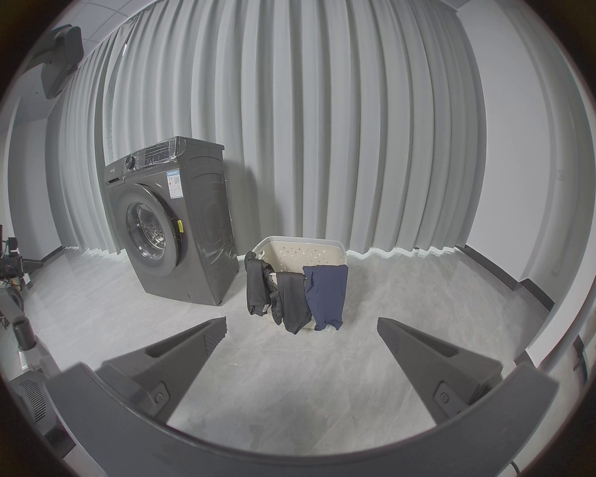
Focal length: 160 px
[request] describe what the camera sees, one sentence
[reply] A dark front-loading washing machine stands in front of a pale grey curtain, next to a light-coloured basket with dark clothes draped over its rim, with gripper jaws in the foreground.
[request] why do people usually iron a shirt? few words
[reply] To remove creases
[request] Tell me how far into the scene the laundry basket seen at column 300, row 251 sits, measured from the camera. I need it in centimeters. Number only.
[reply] 79.8
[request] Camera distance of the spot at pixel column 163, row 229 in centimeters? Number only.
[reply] 55.8
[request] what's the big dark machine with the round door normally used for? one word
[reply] Washing
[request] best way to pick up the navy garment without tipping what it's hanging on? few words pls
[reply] Pinch the fabric and lift gently
